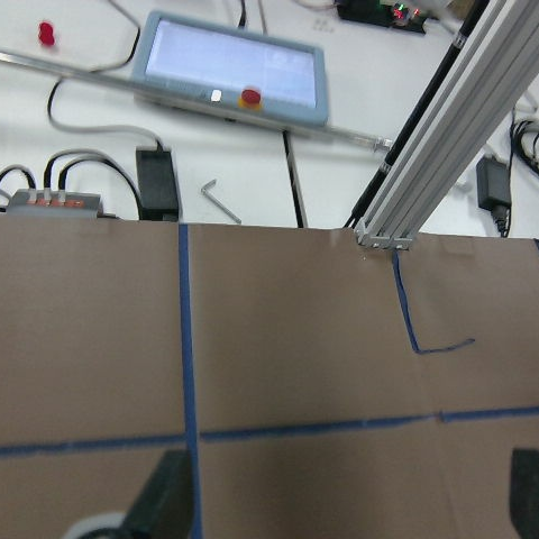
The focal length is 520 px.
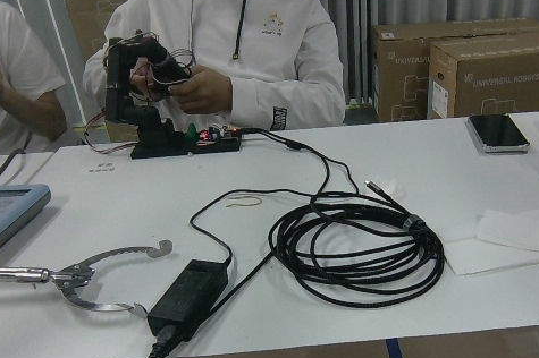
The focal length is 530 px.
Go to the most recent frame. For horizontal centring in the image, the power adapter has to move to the right.
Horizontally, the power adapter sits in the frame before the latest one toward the right.
